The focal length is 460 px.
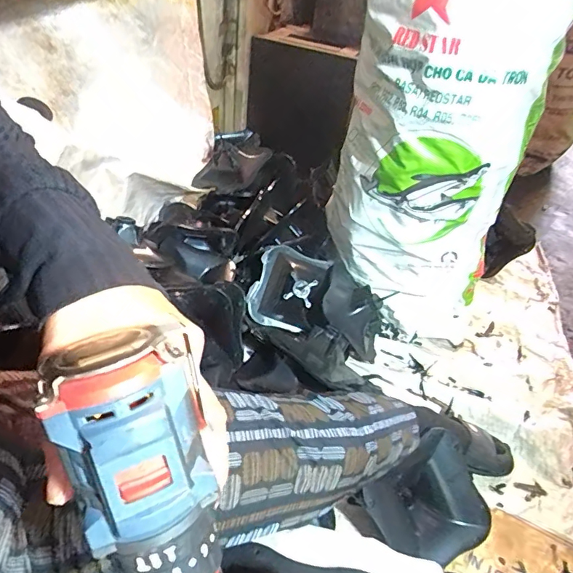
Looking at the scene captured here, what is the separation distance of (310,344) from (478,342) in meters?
0.49

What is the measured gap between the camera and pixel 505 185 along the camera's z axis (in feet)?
3.10

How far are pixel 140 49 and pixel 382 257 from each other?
2.726 feet

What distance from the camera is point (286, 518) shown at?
45.3 cm

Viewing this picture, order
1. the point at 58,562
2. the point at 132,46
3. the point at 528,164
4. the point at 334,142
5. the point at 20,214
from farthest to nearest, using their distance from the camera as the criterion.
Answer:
the point at 528,164
the point at 334,142
the point at 132,46
the point at 58,562
the point at 20,214

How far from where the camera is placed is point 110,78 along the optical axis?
1260 millimetres

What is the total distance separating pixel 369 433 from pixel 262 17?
4.592ft

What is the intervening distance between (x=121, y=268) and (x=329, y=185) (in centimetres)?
131.7

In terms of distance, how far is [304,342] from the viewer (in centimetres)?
89.4

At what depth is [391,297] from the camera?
1.07 m

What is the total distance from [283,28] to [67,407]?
152.7cm

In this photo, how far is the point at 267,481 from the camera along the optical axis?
1.405 ft

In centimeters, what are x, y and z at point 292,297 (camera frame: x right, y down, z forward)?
(1.3, 2.4, 99.3)

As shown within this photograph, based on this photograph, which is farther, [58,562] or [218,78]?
[218,78]

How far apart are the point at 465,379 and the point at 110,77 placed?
3.939ft

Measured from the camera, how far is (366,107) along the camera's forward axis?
93.2cm

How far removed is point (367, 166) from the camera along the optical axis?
3.138ft

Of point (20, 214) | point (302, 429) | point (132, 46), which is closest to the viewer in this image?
point (20, 214)

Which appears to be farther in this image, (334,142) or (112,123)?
(334,142)

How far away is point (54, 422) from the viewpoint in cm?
17.2

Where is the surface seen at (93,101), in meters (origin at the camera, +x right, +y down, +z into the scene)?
(-0.546, -0.523, 1.295)

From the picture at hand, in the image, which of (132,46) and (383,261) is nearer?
(383,261)

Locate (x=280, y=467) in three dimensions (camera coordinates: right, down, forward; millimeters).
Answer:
(-6, 172, 436)
